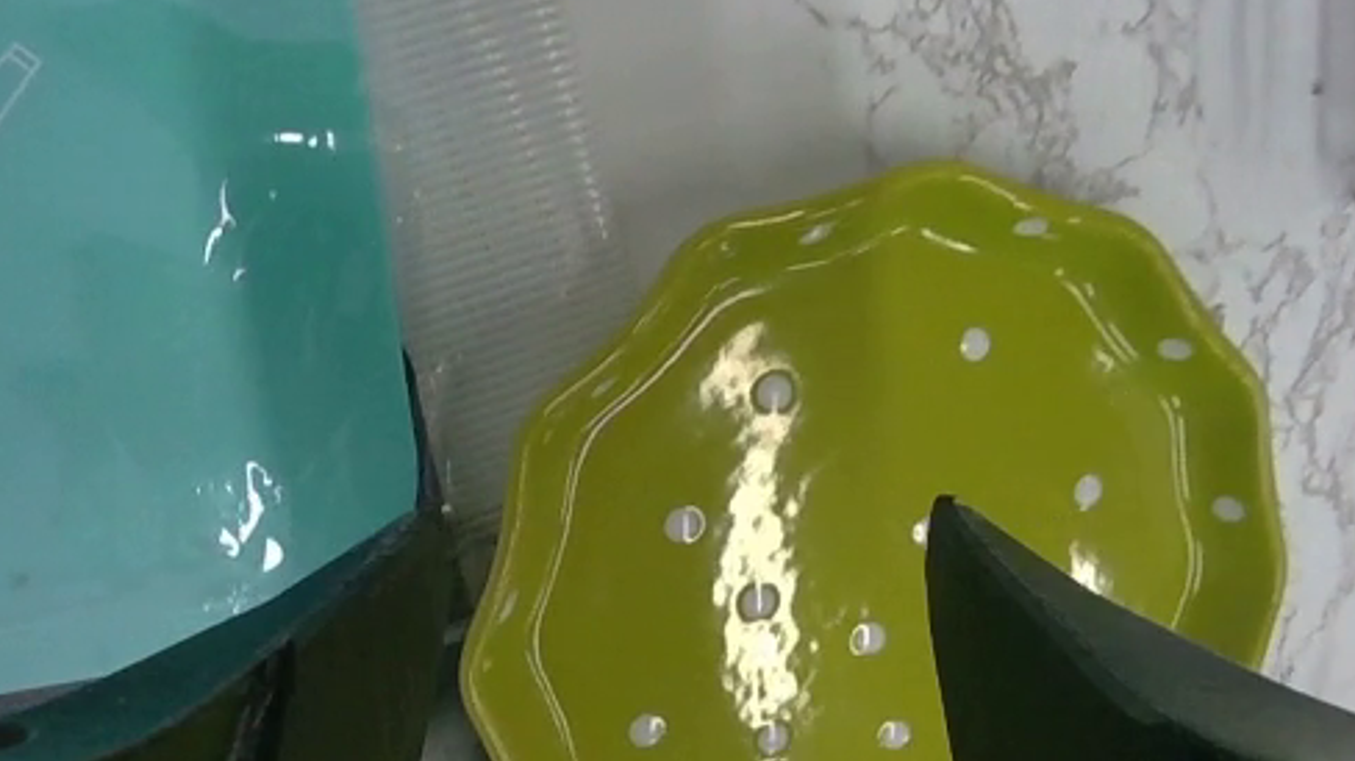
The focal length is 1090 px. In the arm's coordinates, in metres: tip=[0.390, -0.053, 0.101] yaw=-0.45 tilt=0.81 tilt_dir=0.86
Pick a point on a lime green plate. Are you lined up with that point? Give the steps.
Lime green plate: pixel (876, 617)
Spot straight below the gripper: (594, 454)
Gap right in the image ~ 0.067 m
Gap up in the image ~ -0.043 m
Image right, in the arm's axes = (cos(yaw), sin(yaw)) = (cos(-0.45), sin(-0.45)) = (0.900, -0.435)
Image up, in the arm's axes = (-sin(yaw), cos(yaw)) = (0.435, 0.900)
Move = gap right * image right + gap up * image up = 0.067 * (0.900, -0.435) + (-0.043) * (0.435, 0.900) = (0.042, -0.068) m
Target = tip + move = (0.390, -0.053) + (0.042, -0.068) = (0.432, -0.121) m
Length of the move = sqrt(0.042**2 + (-0.068)**2) = 0.080 m
Lined up (within 0.02 m)? 0.080 >= 0.02, so no
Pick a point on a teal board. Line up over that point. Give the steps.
Teal board: pixel (68, 198)
Spot straight below the gripper: (594, 454)
Gap right in the image ~ -0.093 m
Gap up in the image ~ 0.050 m
Image right, in the arm's axes = (cos(yaw), sin(yaw)) = (cos(-0.45), sin(-0.45)) = (0.900, -0.435)
Image up, in the arm's axes = (-sin(yaw), cos(yaw)) = (0.435, 0.900)
Move = gap right * image right + gap up * image up = -0.093 * (0.900, -0.435) + 0.050 * (0.435, 0.900) = (-0.062, 0.085) m
Target = tip + move = (0.390, -0.053) + (-0.062, 0.085) = (0.328, 0.032) m
Length of the move = sqrt((-0.062)**2 + 0.085**2) = 0.105 m
Lined up before moving (within 0.02 m)? 0.105 >= 0.02, so no
